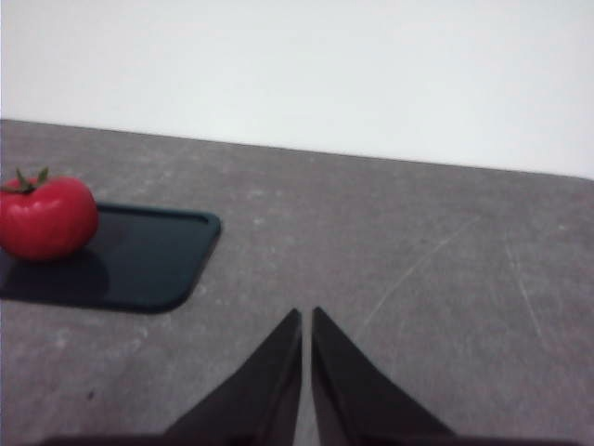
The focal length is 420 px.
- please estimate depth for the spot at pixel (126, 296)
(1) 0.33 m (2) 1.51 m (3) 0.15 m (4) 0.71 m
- (1) 0.33 m
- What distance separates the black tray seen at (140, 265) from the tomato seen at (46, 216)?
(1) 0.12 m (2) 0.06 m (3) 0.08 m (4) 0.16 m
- (3) 0.08 m
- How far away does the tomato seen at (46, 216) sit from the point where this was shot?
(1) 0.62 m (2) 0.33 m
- (2) 0.33 m
